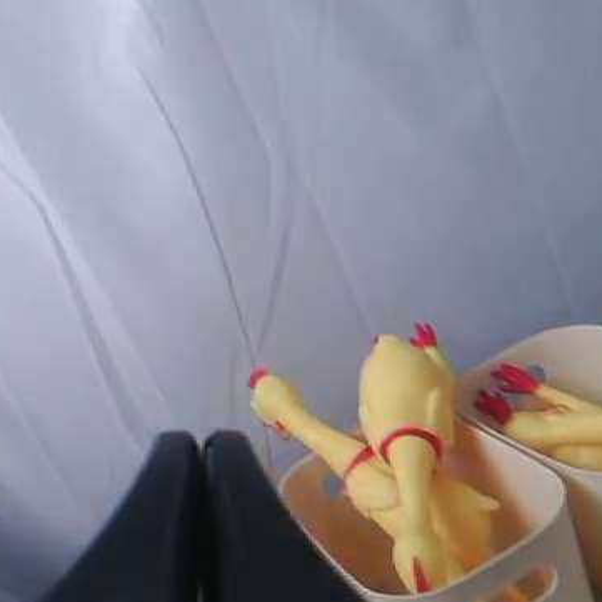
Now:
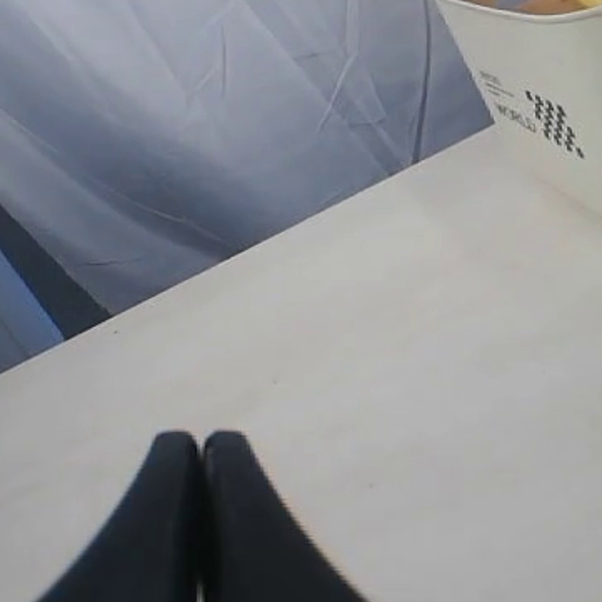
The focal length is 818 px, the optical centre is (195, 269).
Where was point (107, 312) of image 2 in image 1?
out of view
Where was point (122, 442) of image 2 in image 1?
out of view
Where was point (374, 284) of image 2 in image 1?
out of view
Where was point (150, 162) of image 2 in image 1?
[36, 554]
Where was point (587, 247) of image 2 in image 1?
out of view
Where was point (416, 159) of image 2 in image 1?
hidden
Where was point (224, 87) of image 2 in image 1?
[108, 499]
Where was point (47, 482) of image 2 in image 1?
out of view
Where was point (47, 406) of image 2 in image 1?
out of view
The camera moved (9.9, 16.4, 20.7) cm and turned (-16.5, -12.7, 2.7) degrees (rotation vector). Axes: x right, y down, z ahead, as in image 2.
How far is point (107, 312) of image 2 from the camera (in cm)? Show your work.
Match in image 1: out of view, so can't triangulate
Depth by eye ≈ 103.6 cm
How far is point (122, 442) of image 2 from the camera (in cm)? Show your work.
Match in image 1: out of view, so can't triangulate
Depth by eye ≈ 55.4 cm
